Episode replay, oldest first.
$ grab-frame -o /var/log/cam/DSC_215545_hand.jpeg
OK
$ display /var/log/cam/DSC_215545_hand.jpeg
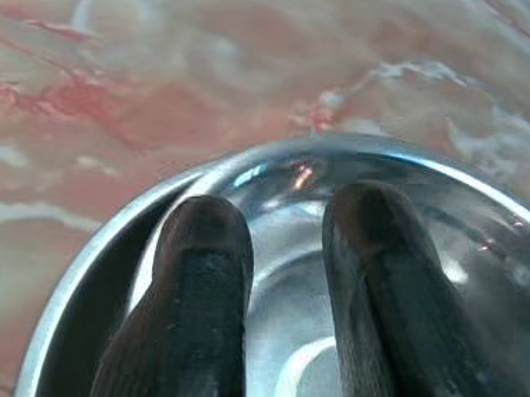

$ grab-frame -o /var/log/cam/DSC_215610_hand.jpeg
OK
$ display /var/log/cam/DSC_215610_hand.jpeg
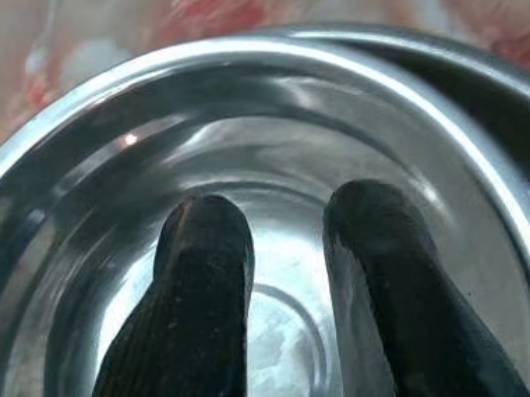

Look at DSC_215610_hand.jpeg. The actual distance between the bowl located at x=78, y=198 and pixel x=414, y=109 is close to 9.3 centimeters.
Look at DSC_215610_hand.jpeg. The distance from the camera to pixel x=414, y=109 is 11.6 centimeters.
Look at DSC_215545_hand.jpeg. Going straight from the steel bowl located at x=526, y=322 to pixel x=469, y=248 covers 2.8 centimeters.
